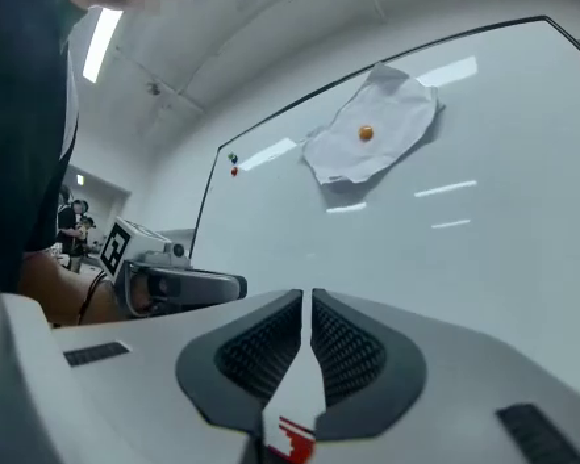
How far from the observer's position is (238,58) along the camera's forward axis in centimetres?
143.1

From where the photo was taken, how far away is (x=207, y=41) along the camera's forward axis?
1338 mm

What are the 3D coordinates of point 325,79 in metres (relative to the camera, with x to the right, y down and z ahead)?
(0.221, -1.008, 1.061)

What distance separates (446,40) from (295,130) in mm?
455

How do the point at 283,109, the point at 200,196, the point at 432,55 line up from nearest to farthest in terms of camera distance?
the point at 432,55 < the point at 283,109 < the point at 200,196

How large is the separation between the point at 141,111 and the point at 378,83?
3293 millimetres

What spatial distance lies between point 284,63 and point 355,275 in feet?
6.329

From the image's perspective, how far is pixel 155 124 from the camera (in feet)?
8.005

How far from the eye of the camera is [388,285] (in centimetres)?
27.1

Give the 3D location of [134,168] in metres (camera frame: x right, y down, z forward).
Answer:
(-2.642, -0.947, 2.819)

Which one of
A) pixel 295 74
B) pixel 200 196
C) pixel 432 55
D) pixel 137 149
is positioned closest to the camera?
pixel 432 55

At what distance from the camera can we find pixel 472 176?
0.211 m

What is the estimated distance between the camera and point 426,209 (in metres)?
0.253

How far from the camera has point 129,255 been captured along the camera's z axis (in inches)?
8.28

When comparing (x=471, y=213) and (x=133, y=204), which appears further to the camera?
(x=133, y=204)

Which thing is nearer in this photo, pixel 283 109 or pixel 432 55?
pixel 432 55

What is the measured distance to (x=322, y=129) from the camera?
425 millimetres

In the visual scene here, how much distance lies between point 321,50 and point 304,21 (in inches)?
11.60

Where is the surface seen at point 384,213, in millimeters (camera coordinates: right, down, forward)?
(152, -26, 297)

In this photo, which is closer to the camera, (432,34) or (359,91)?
(359,91)

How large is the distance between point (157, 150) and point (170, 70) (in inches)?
71.27

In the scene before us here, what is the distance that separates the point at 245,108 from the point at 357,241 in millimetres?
1778

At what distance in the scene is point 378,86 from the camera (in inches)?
13.35
